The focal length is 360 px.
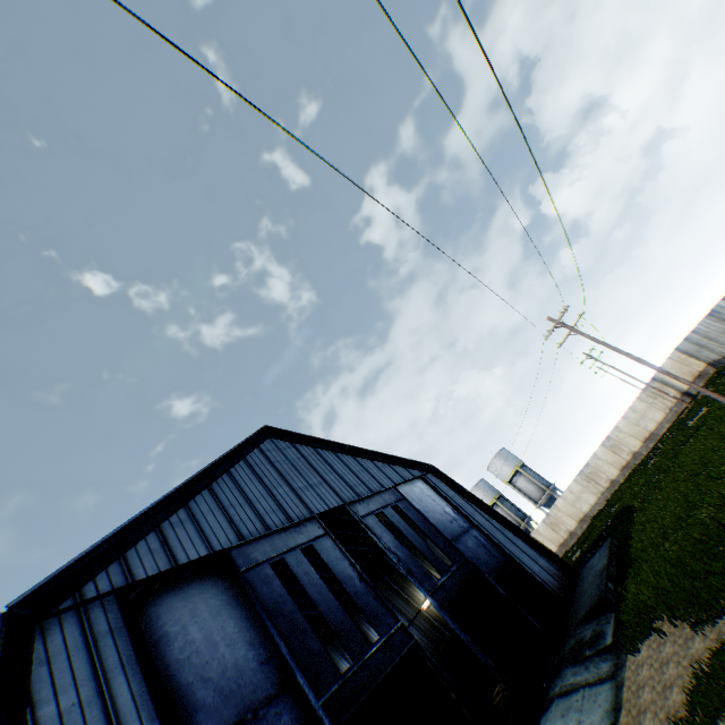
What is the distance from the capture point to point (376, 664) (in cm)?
1178

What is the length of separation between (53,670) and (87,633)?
89 cm

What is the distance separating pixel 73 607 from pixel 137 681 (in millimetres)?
2543

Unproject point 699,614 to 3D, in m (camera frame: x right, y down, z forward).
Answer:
(8.74, 6.54, 9.41)

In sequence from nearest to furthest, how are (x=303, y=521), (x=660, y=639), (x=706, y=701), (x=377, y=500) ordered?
(x=706, y=701) < (x=660, y=639) < (x=303, y=521) < (x=377, y=500)

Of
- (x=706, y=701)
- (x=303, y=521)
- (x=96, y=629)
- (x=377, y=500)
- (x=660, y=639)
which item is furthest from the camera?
(x=377, y=500)

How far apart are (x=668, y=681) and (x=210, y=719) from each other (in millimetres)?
11617

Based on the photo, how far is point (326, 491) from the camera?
1891 centimetres

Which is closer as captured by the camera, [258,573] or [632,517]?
[258,573]

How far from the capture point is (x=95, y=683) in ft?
27.5

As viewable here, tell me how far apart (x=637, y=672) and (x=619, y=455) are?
3330 centimetres

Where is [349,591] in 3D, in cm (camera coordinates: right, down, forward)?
(-50, 873, 1379)

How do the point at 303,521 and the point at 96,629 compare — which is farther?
the point at 303,521

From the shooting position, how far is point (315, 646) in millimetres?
11367

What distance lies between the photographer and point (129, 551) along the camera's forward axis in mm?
11430

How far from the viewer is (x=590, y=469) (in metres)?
39.6

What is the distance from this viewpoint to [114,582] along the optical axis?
34.2ft

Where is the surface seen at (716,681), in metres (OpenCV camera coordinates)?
(7.31, 6.58, 7.48)

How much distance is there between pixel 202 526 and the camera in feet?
44.2

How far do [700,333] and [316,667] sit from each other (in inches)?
1221

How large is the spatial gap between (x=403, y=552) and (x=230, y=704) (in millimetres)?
9367

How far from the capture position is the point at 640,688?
1005cm

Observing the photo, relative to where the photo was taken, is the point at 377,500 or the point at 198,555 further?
the point at 377,500
